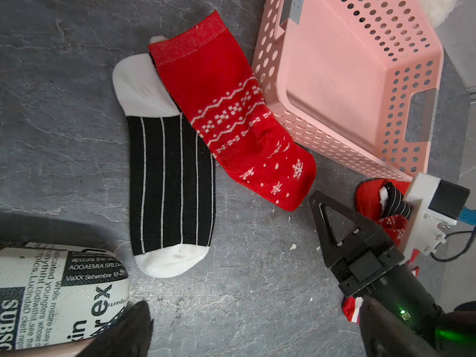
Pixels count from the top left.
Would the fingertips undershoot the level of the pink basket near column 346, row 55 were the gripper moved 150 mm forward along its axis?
yes
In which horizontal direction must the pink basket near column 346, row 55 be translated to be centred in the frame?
left
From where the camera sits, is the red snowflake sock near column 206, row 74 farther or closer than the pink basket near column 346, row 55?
closer
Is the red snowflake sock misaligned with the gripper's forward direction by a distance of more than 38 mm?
yes
